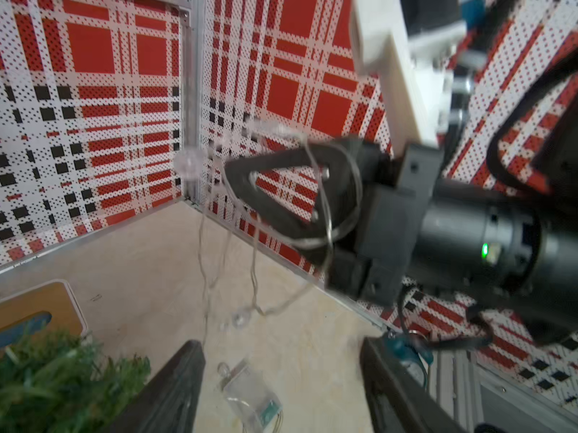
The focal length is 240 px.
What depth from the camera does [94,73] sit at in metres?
0.442

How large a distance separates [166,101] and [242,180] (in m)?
0.573

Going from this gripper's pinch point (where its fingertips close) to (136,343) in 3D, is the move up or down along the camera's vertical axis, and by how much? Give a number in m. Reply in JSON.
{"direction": "down", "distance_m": 0.142}

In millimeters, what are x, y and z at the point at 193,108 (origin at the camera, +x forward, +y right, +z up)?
(618, -246, 261)

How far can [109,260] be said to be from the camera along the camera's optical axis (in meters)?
0.491

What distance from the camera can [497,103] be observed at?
0.366 metres

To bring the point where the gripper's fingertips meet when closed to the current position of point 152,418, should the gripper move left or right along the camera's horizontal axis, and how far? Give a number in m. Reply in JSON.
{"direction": "left", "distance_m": 0.030}

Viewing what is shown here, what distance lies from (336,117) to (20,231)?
0.658 meters

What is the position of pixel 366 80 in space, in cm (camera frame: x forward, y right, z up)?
(43.4, 13.6, 22.5)

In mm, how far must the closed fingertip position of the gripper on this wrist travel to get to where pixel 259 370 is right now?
362

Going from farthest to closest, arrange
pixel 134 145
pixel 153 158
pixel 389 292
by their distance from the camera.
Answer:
pixel 153 158 > pixel 134 145 > pixel 389 292

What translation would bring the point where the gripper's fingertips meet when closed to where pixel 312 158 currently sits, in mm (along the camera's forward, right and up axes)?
(30, 15, 78)

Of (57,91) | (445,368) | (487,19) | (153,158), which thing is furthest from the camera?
(153,158)

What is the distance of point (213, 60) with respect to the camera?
1.860 ft

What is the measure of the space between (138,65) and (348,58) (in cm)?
42.7

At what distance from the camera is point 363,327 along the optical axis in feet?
1.695

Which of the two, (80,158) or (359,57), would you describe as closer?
(359,57)

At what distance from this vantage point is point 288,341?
452 millimetres

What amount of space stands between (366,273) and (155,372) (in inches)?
15.77

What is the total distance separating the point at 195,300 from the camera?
1.545 ft

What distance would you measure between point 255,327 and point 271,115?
1.376ft

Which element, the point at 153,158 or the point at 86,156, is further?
the point at 153,158

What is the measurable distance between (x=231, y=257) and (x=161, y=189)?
304 mm

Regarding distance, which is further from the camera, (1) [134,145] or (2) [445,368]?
(1) [134,145]

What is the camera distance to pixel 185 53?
562 millimetres

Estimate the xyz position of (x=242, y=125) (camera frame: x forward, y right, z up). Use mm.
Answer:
(596, -114, 210)

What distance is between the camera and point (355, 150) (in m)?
0.116
